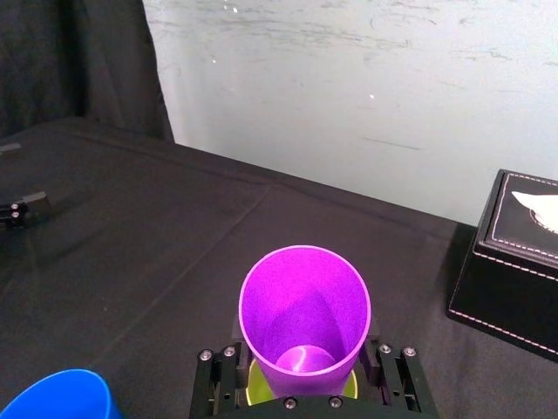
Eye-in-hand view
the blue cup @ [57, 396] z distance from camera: 0.214 m.
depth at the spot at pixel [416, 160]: 0.685 m.
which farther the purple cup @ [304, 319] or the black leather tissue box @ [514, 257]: The black leather tissue box.
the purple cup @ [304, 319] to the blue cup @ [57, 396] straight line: 0.165 m.
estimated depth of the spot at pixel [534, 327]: 0.275 m.
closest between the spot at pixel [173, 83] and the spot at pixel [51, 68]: The spot at pixel [51, 68].
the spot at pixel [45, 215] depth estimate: 0.481 m.
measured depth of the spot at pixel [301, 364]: 0.202 m.
